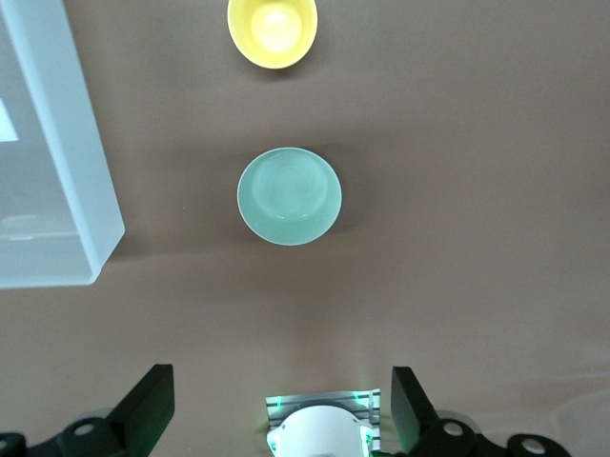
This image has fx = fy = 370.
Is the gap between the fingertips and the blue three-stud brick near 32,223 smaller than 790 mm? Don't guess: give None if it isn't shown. None
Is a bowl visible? yes
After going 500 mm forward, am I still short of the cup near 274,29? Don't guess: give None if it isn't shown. no
